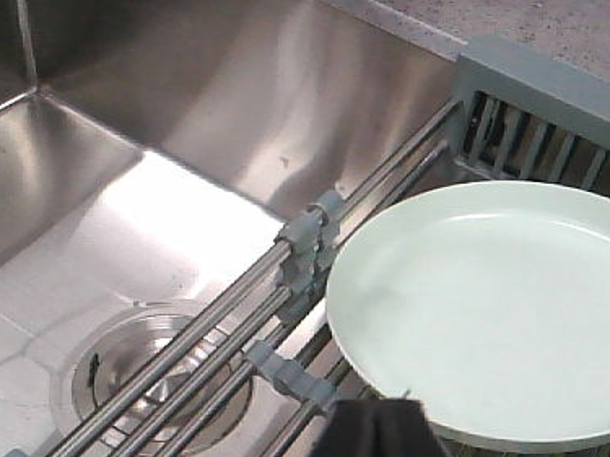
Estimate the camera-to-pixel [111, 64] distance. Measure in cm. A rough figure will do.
63
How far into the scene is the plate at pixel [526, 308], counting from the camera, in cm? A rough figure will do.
37
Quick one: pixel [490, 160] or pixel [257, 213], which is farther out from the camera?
pixel [257, 213]
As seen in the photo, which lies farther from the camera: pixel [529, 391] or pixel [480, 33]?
pixel [480, 33]
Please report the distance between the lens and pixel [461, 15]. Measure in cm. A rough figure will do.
48
